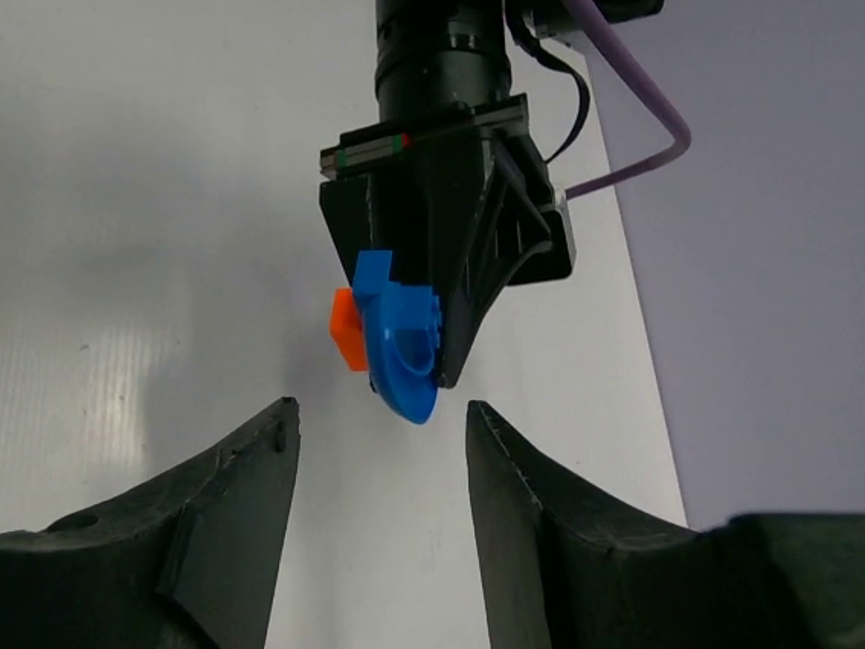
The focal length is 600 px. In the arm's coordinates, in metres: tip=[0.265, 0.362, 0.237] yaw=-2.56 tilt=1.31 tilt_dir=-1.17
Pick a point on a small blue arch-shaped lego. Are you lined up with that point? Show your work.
Small blue arch-shaped lego: pixel (400, 315)
Going straight down, the gripper lands at: (162, 498)
Gap right in the picture ≈ 0.011 m
Gap up in the picture ≈ 0.032 m
Picture right, in the arm's axes = (cos(yaw), sin(yaw)) = (cos(-2.56), sin(-2.56)) = (-0.836, -0.549)
Picture up, in the arm's axes = (-sin(yaw), cos(yaw)) = (0.549, -0.836)
Move = gap right × picture right + gap up × picture up = 0.011 × (-0.836, -0.549) + 0.032 × (0.549, -0.836) = (0.008, -0.033) m
Target = tip + move = (0.265, 0.362) + (0.008, -0.033) = (0.273, 0.329) m
Length of the move = √(0.008² + (-0.033)²) = 0.034 m
Lined up (within 0.02 m)? 0.034 ≥ 0.02, so no
